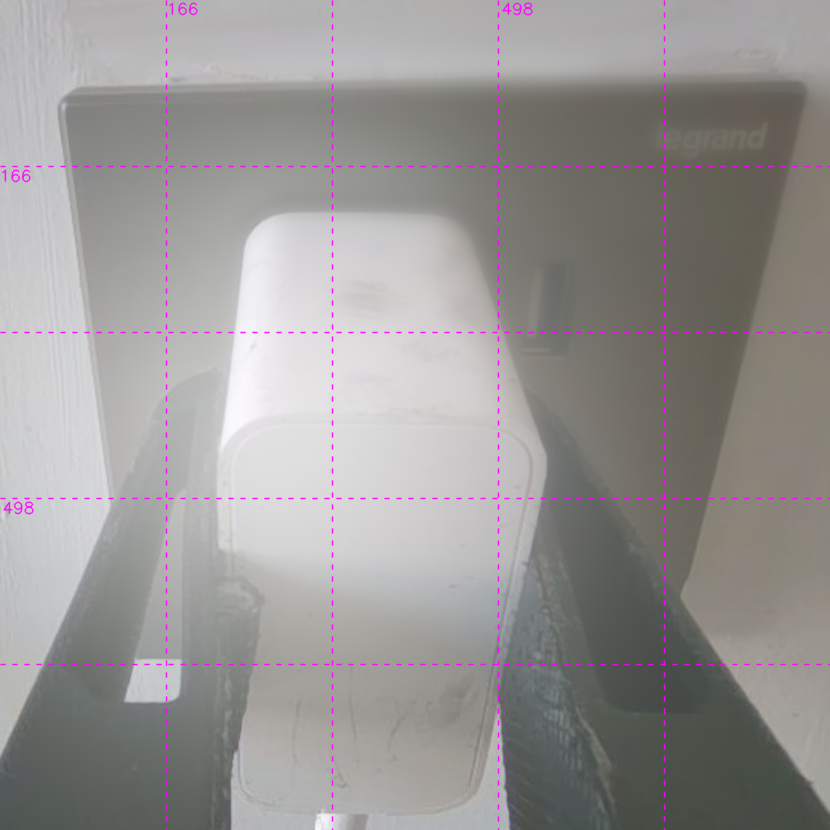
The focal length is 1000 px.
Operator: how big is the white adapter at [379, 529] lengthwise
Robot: 6.6 centimeters
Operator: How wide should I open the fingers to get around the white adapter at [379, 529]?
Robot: 2.7 centimeters
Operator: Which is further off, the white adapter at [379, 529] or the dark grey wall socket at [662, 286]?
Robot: The dark grey wall socket
